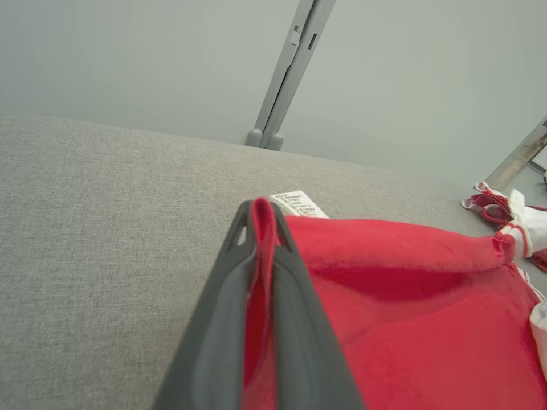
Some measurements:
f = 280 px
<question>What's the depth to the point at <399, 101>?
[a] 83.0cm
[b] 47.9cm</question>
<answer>[a]</answer>
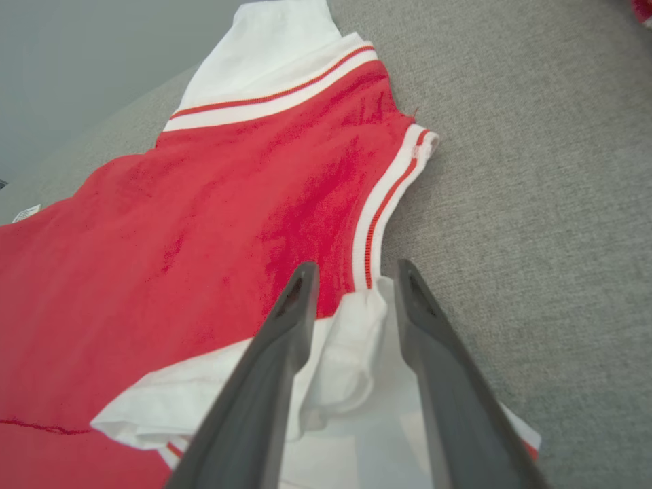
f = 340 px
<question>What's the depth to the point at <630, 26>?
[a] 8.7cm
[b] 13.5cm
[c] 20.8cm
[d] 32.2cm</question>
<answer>[b]</answer>
